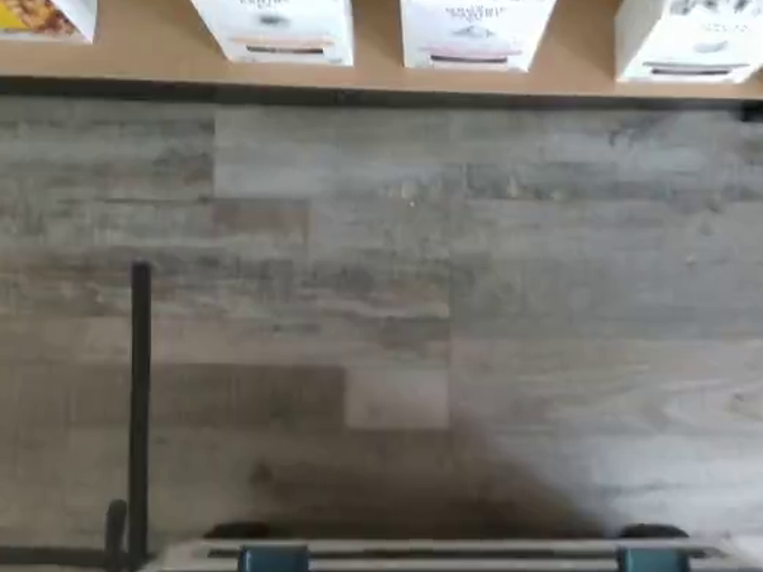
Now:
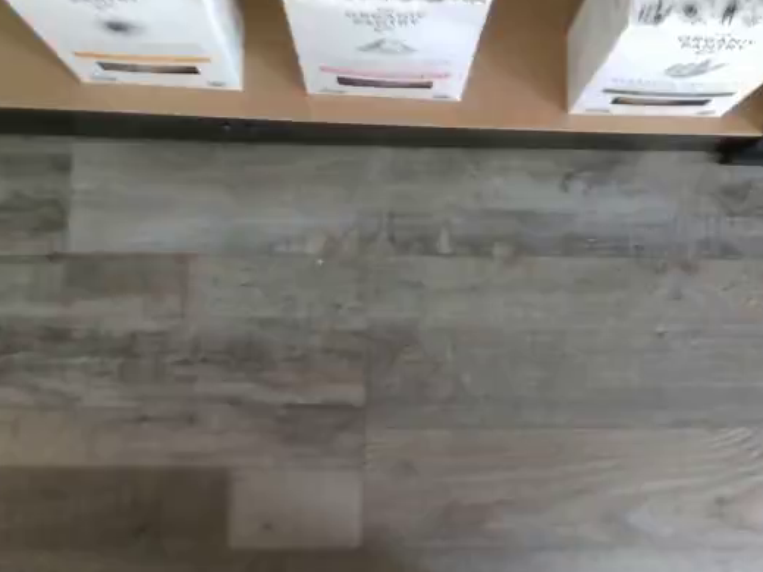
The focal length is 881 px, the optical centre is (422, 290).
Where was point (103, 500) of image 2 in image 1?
[247, 390]
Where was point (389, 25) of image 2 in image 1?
[478, 17]
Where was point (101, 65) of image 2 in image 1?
[249, 48]
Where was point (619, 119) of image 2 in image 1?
[658, 86]
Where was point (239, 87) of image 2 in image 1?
[352, 63]
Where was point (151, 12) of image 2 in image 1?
[297, 9]
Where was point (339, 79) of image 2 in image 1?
[432, 57]
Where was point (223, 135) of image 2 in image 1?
[336, 102]
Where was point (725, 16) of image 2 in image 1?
[737, 8]
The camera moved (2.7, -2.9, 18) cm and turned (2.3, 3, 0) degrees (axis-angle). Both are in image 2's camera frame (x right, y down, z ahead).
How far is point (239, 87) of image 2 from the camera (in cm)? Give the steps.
In image 1: (352, 63)
Lens distortion: small
With the camera's turn undone = (352, 63) rotated by (-2.3, -3, 0) degrees = (306, 99)
Shift in x = 306 - 239 = 67 px
Pixels from centre = 306 - 422 = -116 px
Depth = (focal length * move right - pixels from centre * move ahead) / shift = (881 * 2.7 - (-116) * 18) / 67 = (2378.7 - (-2088)) / 67 = 4466.7 / 67 = 66.7 cm
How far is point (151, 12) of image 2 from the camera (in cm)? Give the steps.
In image 1: (297, 9)
Lens distortion: small
With the camera's turn undone = (297, 9) rotated by (-2.3, -3, 0) degrees = (251, 45)
Shift in x = 251 - 151 = 100 px
Pixels from centre = 251 - 422 = -171 px
Depth = (focal length * move right - pixels from centre * move ahead) / shift = (881 * 2.7 - (-171) * 18) / 100 = (2378.7 - (-3078)) / 100 = 5456.7 / 100 = 54.6 cm
